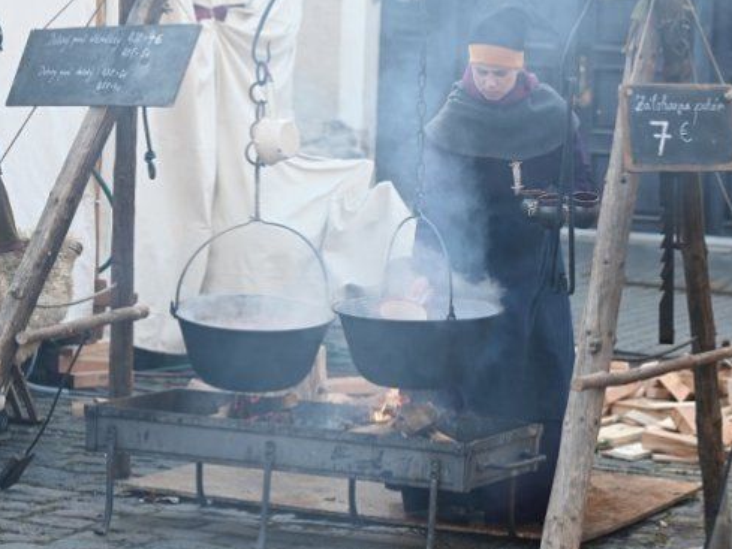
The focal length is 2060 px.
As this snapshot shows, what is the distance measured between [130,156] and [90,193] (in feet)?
7.11

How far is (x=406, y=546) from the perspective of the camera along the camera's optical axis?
256 inches

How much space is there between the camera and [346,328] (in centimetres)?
638

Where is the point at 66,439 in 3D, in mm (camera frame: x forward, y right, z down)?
(8025, -1169, 645)

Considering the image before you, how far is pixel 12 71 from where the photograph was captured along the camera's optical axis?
27.9 ft

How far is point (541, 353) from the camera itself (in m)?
6.77

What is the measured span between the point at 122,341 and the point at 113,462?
71cm

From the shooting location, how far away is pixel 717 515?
245 inches

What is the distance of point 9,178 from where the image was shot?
27.9 feet

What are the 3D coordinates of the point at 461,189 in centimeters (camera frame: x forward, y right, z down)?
(685, 32, -28)

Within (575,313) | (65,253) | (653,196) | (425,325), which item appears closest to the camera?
(425,325)

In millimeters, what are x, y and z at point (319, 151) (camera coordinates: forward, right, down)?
(14785, -332, -881)

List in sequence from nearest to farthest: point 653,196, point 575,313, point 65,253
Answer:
point 65,253 < point 575,313 < point 653,196

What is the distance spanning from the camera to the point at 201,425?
249 inches

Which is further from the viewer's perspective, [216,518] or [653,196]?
[653,196]

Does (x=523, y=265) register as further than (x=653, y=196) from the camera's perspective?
No

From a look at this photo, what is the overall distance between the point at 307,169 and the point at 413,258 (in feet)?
11.8

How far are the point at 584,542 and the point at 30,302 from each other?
6.25 feet

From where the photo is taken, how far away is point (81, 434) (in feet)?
26.5

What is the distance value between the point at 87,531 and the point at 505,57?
2016 mm

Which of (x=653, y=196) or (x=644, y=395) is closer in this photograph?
(x=644, y=395)

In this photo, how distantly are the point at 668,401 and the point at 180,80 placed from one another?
3317mm

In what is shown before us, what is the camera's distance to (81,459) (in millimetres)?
7646
